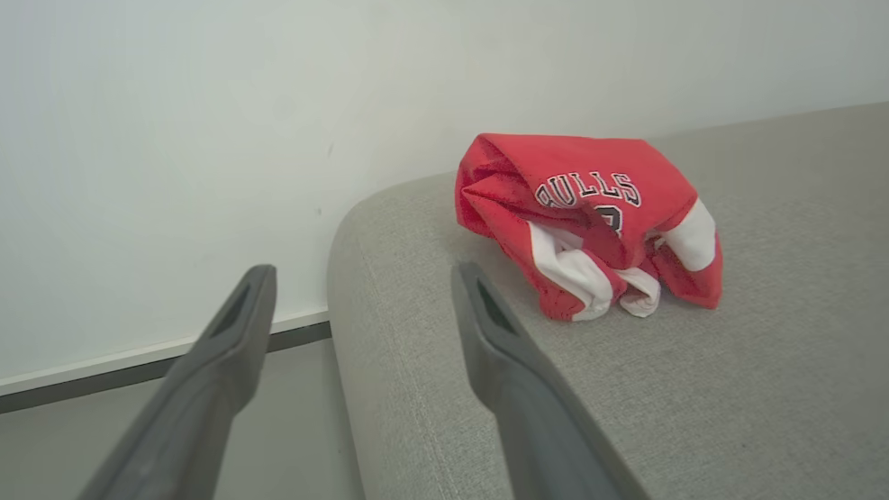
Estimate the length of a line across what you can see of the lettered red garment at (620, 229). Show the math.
Physical span: about 17.4 cm
Edges: (461, 225), (715, 232)
Span in the image = sqrt((715 - 461)^2 + (232 - 225)^2) = 254 px
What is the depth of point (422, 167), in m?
0.697
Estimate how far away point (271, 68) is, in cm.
57.1
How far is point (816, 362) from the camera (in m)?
0.251
